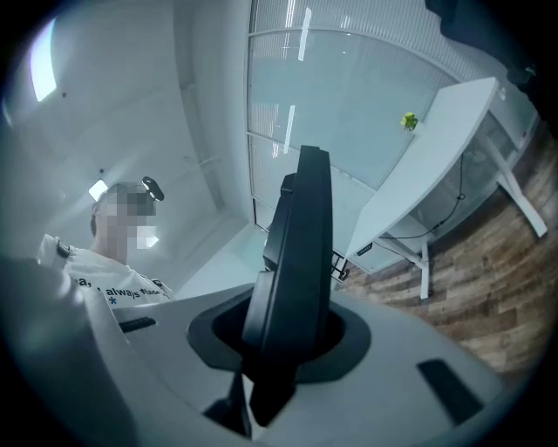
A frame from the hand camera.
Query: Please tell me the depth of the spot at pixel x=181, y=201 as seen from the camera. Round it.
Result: ~7 feet
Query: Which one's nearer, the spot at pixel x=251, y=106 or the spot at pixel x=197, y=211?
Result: The spot at pixel x=251, y=106
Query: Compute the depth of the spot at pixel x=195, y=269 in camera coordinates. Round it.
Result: ~8 feet
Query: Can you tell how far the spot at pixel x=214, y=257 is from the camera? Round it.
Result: ~8 feet
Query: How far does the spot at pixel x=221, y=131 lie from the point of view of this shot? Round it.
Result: ~5 feet
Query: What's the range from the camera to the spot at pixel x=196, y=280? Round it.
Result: ~8 feet
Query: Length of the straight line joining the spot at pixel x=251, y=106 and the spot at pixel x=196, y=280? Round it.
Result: ~10 feet
